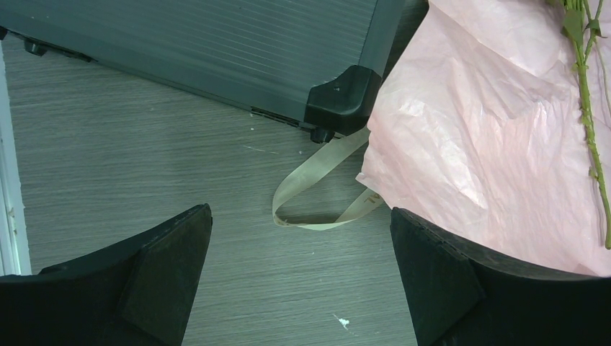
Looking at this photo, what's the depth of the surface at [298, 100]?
I'd say 229 mm.
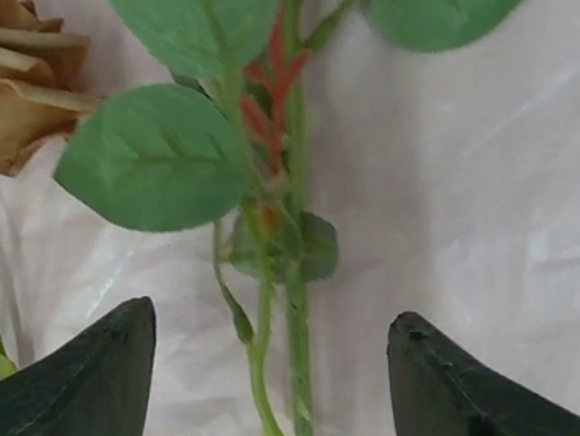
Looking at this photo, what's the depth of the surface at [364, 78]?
I'd say 177 mm.
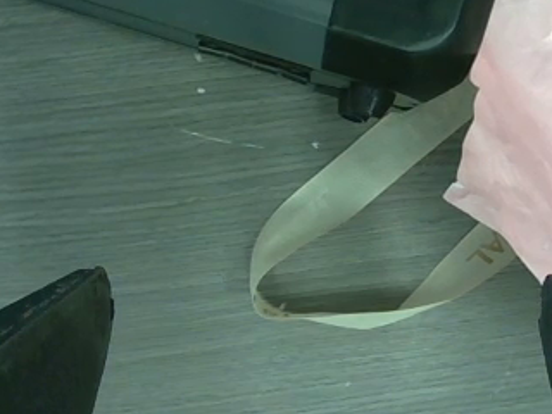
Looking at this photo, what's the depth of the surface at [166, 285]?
I'd say 337 mm.
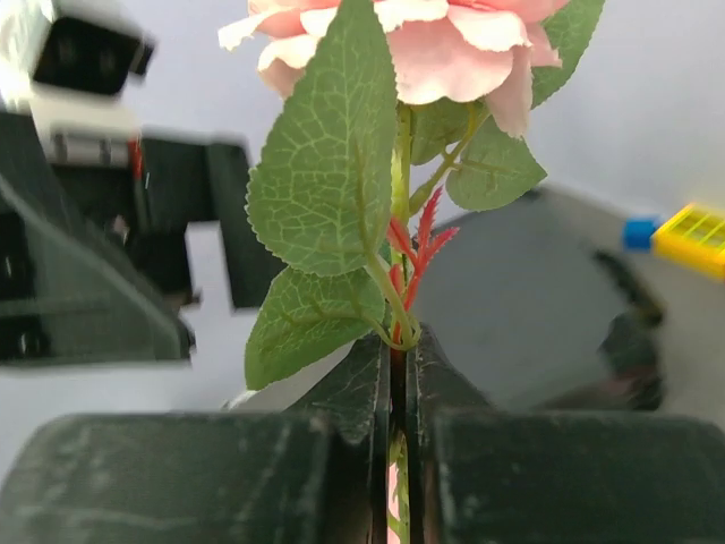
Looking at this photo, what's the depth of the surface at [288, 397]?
I'd say 732 mm.
